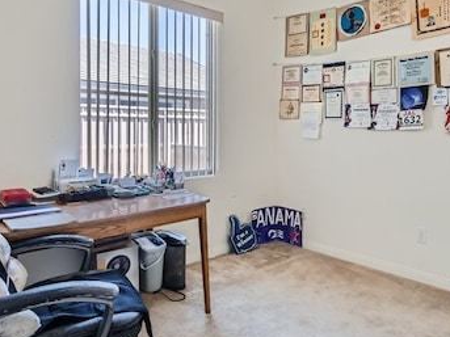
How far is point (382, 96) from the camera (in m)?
3.061
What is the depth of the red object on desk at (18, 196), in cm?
215.8
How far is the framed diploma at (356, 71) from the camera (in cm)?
323.2
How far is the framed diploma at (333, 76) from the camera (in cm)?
341.2
